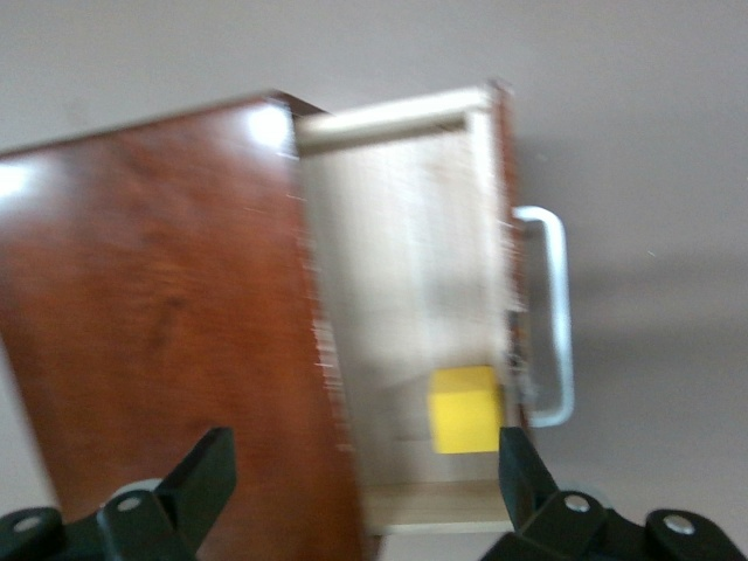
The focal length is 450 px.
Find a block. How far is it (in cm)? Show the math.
Location: (465, 408)
Endpoints: (462, 367), (467, 453)
Size in pixels = sqrt((467 - 462)^2 + (453 - 367)^2) = 86 px
True size ≈ 5.9 cm
Distance from the camera = focal length * true size / size in pixels = 450 * 5.9 / 86 = 30.9 cm
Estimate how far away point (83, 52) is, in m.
0.496
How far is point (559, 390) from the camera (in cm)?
48.7
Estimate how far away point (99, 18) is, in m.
0.484
